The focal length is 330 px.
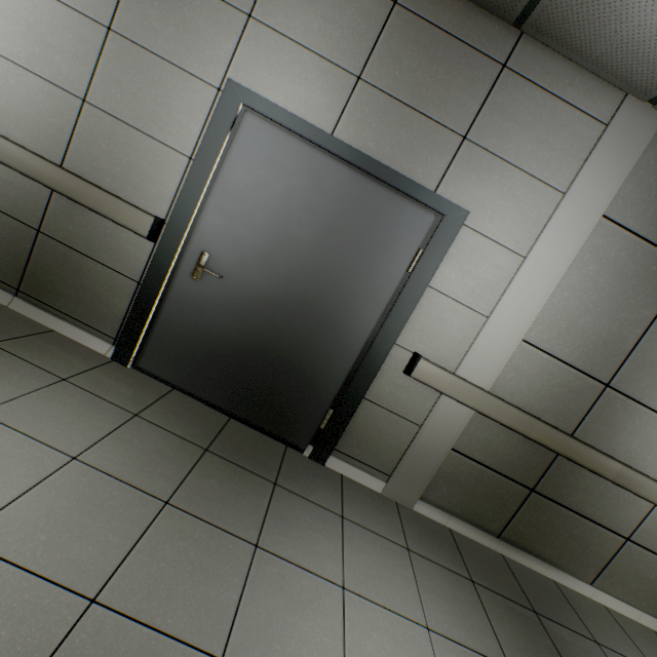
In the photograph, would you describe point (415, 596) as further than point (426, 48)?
No

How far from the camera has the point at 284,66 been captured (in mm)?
2197

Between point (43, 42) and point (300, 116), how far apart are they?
180 centimetres

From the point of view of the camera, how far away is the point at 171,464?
1.88m

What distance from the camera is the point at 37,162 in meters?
2.30

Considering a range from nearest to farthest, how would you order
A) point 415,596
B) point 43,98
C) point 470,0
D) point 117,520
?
1. point 117,520
2. point 415,596
3. point 470,0
4. point 43,98

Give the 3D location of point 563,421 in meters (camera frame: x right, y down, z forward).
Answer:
(1.82, 0.72, 2.55)

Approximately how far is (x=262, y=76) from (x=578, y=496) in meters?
3.94

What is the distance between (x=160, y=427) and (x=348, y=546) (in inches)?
54.5

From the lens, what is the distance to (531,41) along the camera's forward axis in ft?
6.98

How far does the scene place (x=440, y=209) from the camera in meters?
2.29

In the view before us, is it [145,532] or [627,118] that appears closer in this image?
[145,532]

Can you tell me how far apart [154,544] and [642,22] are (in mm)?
3520

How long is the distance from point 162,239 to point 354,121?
1.58 meters

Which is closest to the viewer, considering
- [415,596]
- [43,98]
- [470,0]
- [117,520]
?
[117,520]

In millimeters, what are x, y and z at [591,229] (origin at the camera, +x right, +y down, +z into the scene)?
(1829, -688, 2281)

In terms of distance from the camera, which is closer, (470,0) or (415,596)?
(415,596)

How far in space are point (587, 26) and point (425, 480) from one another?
313cm

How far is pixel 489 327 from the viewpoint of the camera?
95.1 inches

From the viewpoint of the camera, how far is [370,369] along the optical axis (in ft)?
8.17

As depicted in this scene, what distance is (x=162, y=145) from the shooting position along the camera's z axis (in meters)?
2.30

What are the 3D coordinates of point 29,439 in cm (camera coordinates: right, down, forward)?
(-145, 54, 159)

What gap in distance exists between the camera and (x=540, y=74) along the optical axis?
2156mm
